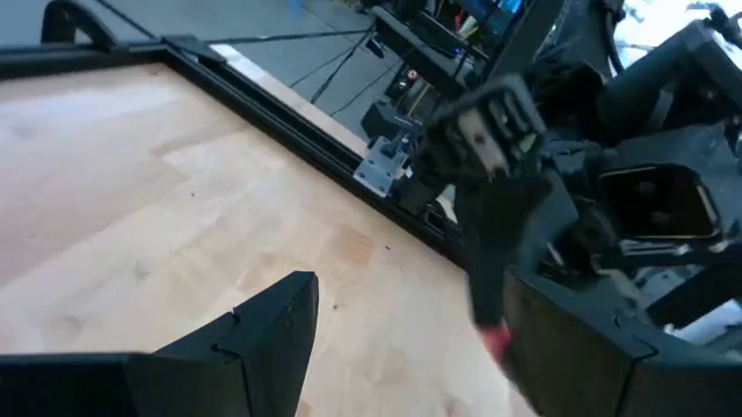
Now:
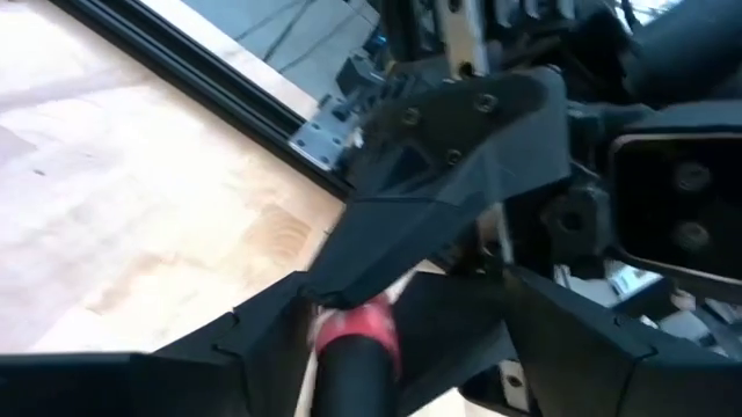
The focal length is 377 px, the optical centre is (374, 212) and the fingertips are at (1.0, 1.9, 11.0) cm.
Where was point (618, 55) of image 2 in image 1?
[595, 97]
